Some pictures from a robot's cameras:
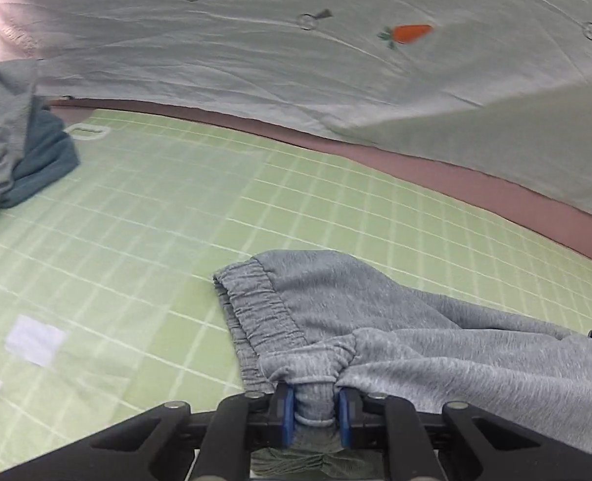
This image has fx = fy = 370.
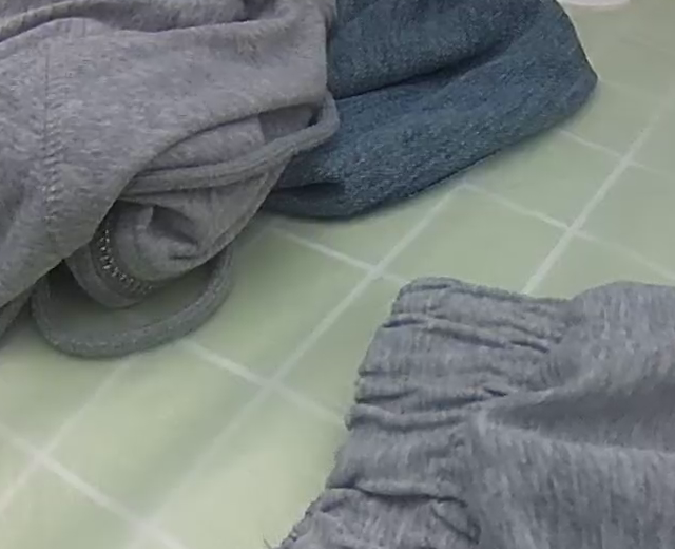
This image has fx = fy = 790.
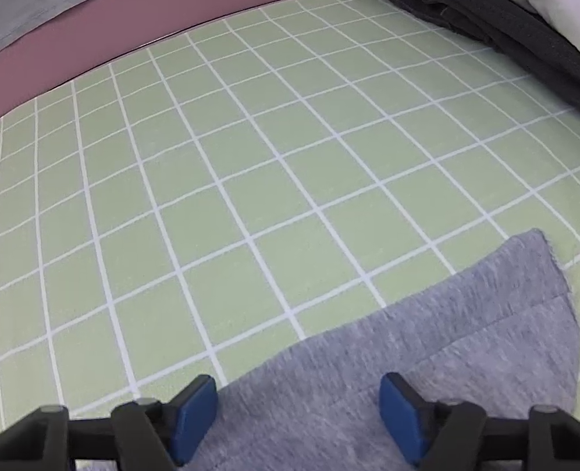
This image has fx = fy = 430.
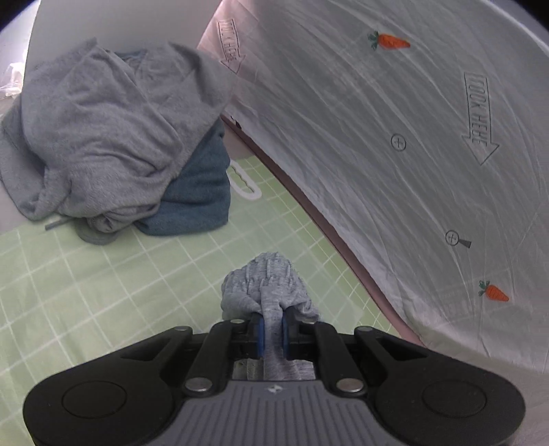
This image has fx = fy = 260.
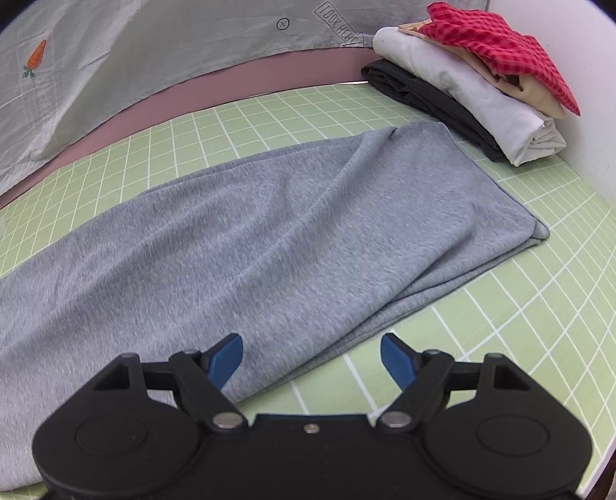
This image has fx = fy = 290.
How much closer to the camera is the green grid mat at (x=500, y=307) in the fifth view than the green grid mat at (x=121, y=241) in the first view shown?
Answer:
157 millimetres
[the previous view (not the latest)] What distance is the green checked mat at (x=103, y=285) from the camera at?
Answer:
222 millimetres
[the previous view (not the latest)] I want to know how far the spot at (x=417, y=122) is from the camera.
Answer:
324 millimetres
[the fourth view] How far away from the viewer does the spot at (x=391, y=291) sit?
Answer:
467 millimetres
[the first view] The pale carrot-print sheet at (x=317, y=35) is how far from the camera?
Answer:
476 millimetres
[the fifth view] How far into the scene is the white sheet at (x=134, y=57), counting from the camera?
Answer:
294 millimetres
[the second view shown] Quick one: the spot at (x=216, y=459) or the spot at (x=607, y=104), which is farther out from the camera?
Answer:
The spot at (x=607, y=104)
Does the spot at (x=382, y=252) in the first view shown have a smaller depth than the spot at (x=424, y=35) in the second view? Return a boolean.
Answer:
False
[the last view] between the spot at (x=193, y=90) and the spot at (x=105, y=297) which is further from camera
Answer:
The spot at (x=193, y=90)
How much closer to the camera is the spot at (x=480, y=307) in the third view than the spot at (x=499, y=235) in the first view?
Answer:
331 millimetres
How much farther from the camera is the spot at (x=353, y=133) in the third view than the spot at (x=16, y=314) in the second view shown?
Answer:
44 millimetres
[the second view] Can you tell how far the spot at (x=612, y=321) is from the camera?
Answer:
150 millimetres
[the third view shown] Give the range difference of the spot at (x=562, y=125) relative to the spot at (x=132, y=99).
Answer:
-61 millimetres
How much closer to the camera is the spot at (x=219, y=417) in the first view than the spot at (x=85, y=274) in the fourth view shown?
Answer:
131 millimetres
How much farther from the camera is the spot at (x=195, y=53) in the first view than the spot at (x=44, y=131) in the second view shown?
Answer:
354 millimetres
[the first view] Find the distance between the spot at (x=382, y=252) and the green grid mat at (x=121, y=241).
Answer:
289 millimetres
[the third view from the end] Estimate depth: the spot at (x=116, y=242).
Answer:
222 millimetres
